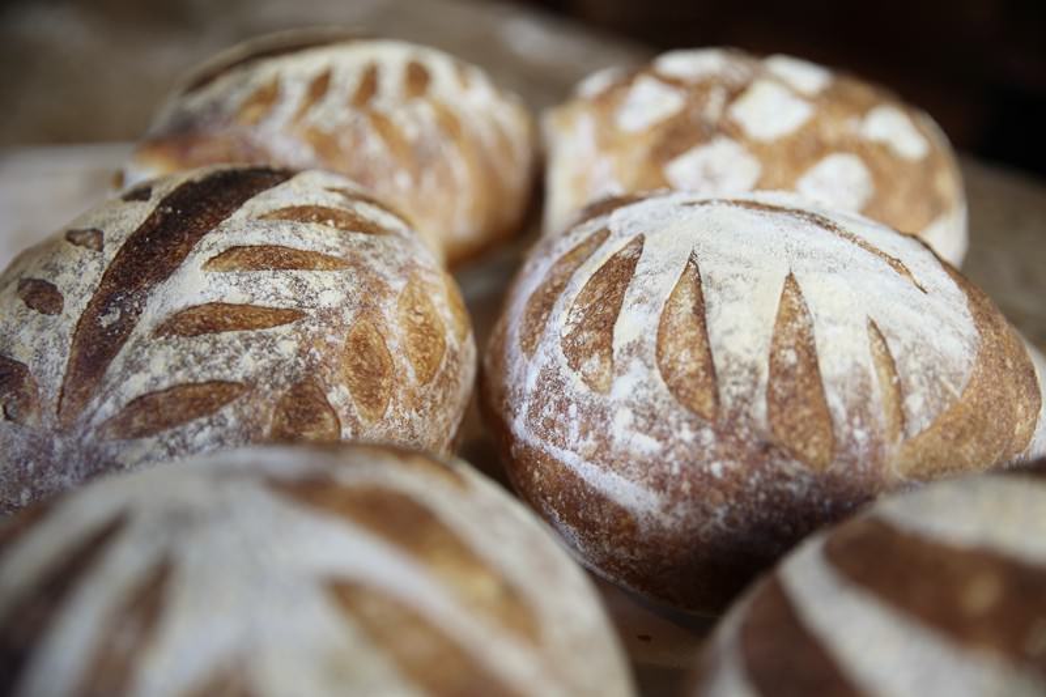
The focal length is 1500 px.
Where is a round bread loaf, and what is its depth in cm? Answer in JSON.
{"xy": [756, 143], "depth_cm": 75.2}
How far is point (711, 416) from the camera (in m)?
0.572
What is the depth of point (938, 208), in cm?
75.7
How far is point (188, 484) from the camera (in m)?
0.495
